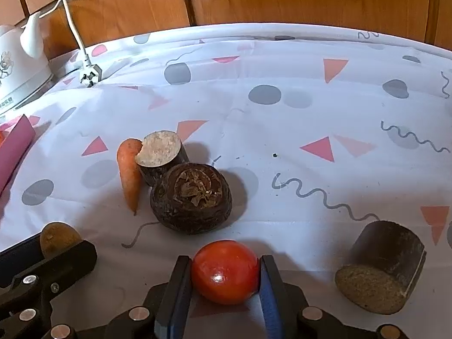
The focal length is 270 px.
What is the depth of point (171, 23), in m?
0.365
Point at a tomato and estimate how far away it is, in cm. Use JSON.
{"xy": [225, 272], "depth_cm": 10.5}
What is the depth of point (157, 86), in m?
0.265
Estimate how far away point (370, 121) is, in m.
0.193
